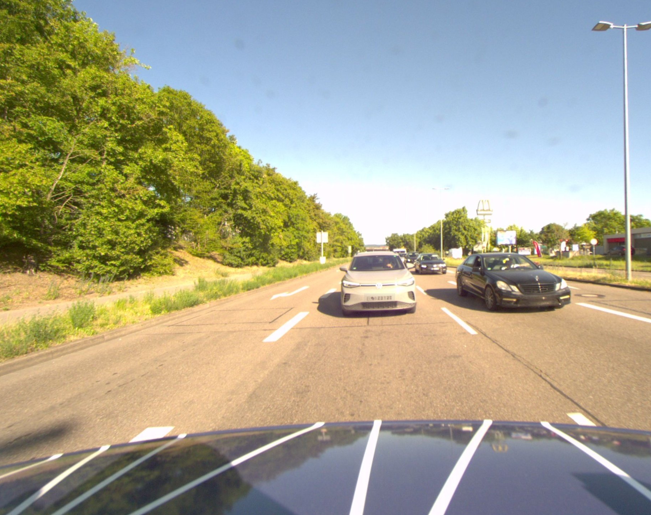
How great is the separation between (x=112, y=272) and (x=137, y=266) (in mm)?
1690

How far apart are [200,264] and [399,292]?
18155 millimetres

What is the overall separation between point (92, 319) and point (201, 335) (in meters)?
2.30

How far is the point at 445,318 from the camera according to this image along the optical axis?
25.3 feet

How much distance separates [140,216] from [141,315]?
7.05m

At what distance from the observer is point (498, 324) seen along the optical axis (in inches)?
266

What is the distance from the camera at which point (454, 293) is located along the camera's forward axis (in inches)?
444

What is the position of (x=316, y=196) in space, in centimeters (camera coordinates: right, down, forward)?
(-101, -1036, 5610)

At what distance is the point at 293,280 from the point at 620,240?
71.9 meters

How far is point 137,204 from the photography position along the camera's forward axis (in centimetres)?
1482

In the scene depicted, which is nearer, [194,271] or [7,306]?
[7,306]

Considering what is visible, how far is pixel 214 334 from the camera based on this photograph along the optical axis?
7788 millimetres

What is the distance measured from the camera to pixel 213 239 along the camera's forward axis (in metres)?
24.7

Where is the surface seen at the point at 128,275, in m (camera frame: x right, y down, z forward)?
(-8.32, 0.80, 15.82)

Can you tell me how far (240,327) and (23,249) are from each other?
376 inches

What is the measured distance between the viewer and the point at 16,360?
592cm

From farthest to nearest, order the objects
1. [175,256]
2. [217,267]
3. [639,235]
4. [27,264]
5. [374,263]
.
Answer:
[639,235]
[217,267]
[175,256]
[27,264]
[374,263]

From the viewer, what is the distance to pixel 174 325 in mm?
9231

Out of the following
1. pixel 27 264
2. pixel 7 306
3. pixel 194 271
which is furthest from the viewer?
pixel 194 271

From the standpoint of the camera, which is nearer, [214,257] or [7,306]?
[7,306]

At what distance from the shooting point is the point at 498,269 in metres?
10.1

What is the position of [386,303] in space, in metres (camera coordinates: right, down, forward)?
(1.45, 1.07, 7.34)

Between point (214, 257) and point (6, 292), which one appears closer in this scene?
point (6, 292)
